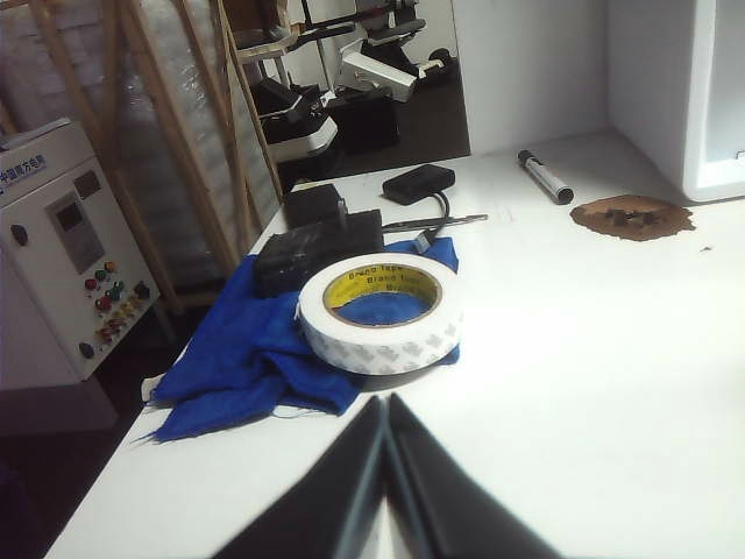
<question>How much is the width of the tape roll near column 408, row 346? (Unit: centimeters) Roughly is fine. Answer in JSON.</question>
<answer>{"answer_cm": 11}</answer>
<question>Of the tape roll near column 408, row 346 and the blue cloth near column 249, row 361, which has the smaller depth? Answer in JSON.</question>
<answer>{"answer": "tape roll"}</answer>
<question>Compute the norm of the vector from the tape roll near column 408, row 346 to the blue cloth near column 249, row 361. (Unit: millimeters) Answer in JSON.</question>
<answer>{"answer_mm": 130}</answer>
